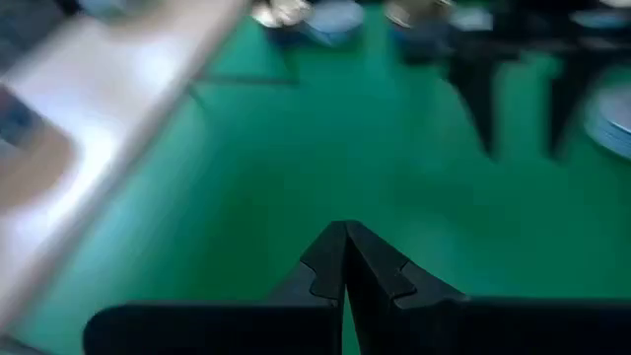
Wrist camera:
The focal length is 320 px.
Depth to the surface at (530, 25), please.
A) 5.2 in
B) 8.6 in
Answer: B
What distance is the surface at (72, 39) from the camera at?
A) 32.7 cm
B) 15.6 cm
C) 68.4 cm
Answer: A
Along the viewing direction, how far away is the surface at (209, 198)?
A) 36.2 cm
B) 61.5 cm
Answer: A
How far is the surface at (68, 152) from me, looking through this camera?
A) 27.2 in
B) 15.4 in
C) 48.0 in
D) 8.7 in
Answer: D
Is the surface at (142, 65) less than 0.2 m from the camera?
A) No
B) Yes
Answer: A
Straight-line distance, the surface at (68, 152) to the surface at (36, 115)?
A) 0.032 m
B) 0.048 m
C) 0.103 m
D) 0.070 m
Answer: D
